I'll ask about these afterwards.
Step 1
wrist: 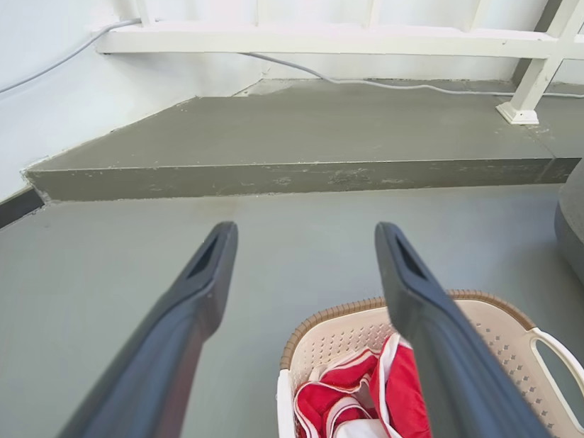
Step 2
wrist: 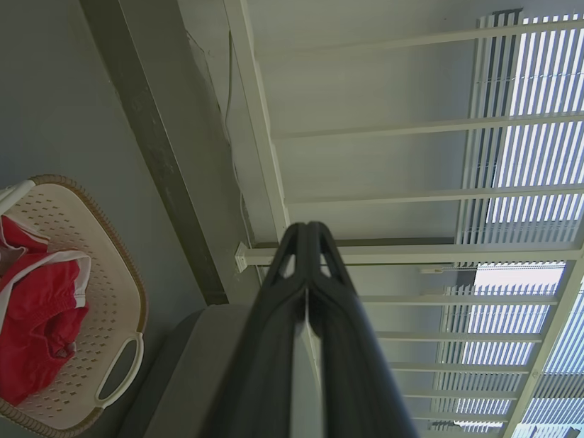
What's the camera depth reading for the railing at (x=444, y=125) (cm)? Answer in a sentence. The camera is separated from the railing at (x=444, y=125) by 80.0 cm.
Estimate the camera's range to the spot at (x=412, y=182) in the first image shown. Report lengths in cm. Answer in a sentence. The spot at (x=412, y=182) in the first image shown has a depth from the camera of 70.8 cm.
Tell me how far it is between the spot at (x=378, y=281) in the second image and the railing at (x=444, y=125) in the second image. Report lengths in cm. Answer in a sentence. The distance of the spot at (x=378, y=281) in the second image from the railing at (x=444, y=125) in the second image is about 68.0 cm.
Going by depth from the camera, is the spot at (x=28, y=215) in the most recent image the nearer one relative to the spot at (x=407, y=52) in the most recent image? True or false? True.
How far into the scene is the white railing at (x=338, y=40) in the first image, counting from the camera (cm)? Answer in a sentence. In camera coordinates, the white railing at (x=338, y=40) in the first image has a depth of 61.3 cm.
